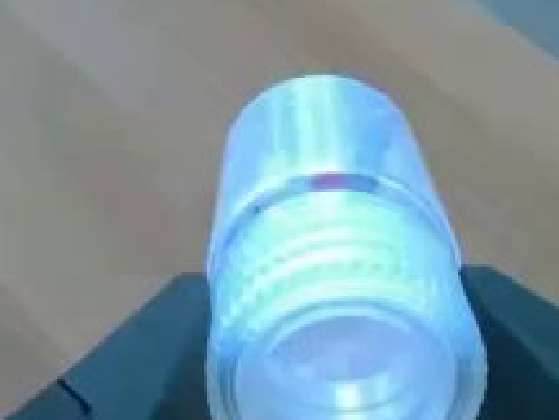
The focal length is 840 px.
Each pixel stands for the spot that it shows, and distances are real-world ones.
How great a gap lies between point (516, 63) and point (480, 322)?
23.1 centimetres

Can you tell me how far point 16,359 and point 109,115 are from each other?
183 millimetres

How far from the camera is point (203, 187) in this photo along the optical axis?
0.301m

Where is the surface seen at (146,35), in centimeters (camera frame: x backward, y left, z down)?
(-31.9, 5.2, -6.8)

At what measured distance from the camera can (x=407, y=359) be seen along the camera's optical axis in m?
0.089

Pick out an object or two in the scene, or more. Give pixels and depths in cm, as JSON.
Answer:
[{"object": "small pale bottle", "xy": [335, 278], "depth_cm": 8.8}]

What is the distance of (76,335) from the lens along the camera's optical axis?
11.33 inches

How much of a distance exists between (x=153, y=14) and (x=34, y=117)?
0.061 meters

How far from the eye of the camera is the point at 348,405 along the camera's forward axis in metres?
0.091

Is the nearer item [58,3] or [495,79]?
[495,79]

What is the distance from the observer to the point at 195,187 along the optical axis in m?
0.301

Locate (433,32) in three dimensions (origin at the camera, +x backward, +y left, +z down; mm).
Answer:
(-311, -57, -66)

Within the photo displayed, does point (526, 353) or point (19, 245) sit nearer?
point (526, 353)

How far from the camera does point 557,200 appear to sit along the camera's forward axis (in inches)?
11.44

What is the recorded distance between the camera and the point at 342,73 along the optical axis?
308mm

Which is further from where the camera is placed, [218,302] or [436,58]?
[436,58]

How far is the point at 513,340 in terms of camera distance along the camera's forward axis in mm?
85
